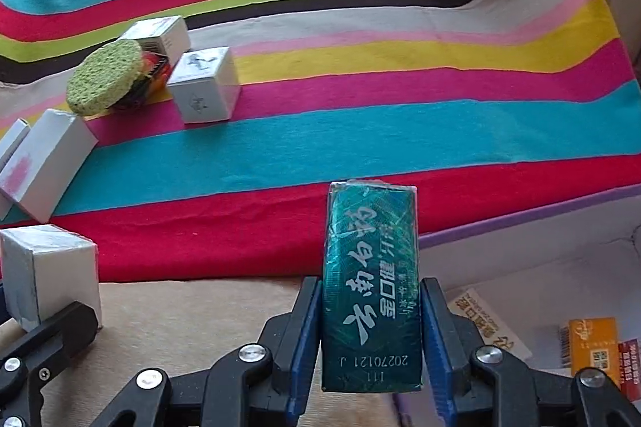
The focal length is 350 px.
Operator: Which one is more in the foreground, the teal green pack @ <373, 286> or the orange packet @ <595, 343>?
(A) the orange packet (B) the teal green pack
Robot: B
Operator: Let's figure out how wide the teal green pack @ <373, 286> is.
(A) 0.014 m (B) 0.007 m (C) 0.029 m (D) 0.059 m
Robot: C
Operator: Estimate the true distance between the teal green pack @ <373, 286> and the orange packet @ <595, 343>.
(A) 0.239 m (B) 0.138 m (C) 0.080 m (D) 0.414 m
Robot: A
